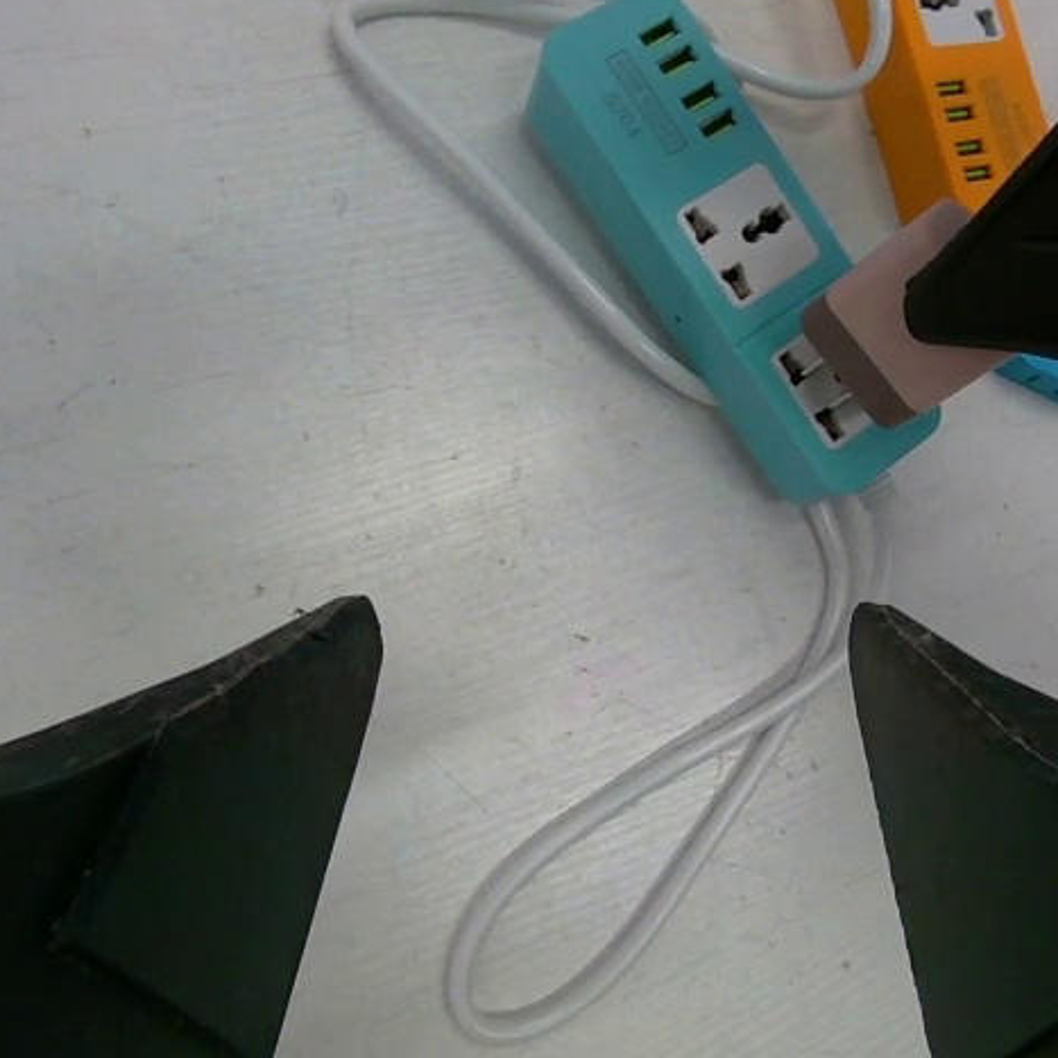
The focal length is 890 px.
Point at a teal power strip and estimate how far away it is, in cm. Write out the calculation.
Location: (642, 118)
Edge pixels: (574, 20), (878, 477)
Size in the image = sqrt((878 - 574)^2 + (477 - 20)^2) = 549 px
Actual size: about 15.7 cm
Distance = focal length * actual size / size in the image = 890 * 15.7 / 549 = 25.5 cm
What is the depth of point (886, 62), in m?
0.314
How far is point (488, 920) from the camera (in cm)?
25.9
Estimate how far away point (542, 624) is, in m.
0.273
